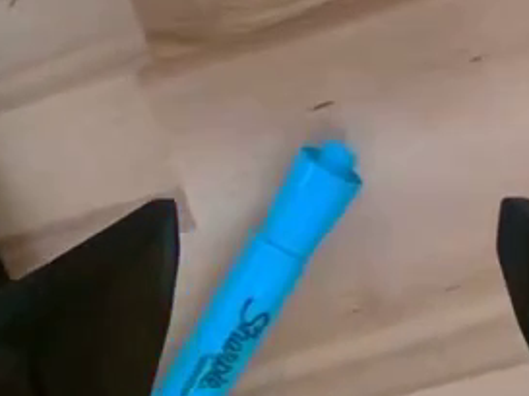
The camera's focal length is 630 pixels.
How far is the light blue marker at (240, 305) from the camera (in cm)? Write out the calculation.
True size: about 1.7 cm
Edge pixels: (216, 290), (272, 325)
Size in pixels = sqrt((272 - 216)^2 + (325 - 290)^2) = 66 px
Distance from the camera = focal length * true size / size in pixels = 630 * 1.7 / 66 = 16.2 cm
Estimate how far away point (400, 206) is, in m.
0.166
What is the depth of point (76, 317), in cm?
6.6
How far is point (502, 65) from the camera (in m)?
0.157
